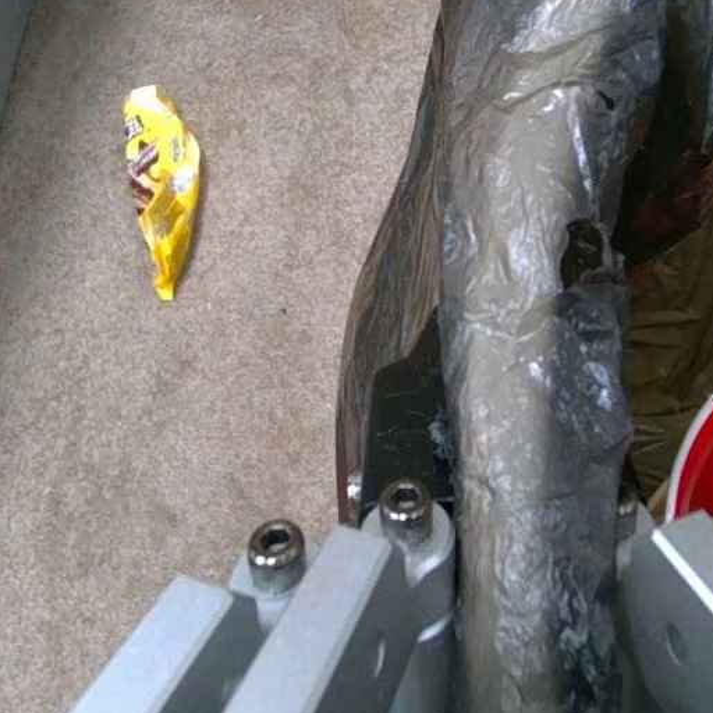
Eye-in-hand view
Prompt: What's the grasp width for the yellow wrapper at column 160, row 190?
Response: Around 6.7 centimeters across.

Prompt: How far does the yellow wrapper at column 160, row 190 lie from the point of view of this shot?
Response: The camera is 63.6 centimeters from the yellow wrapper at column 160, row 190.

